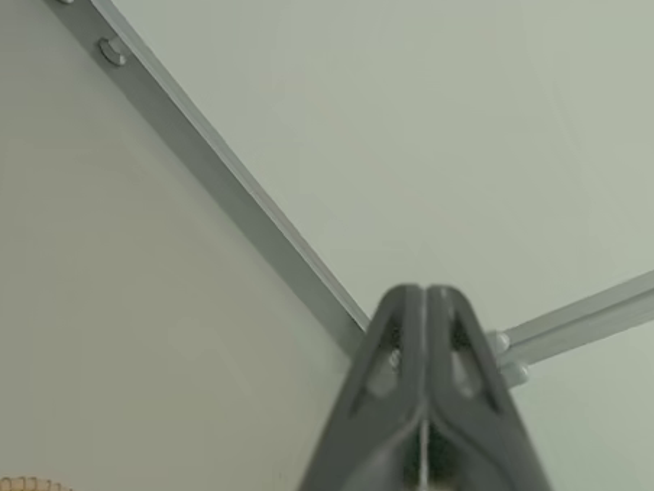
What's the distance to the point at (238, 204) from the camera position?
0.961 meters

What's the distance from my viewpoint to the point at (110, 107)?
0.870 meters

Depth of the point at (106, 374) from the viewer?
0.700 meters

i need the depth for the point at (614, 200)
0.834 meters

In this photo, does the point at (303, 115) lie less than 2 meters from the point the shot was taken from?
yep

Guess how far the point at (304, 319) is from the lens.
1.024 meters

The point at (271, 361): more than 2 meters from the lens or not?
nope

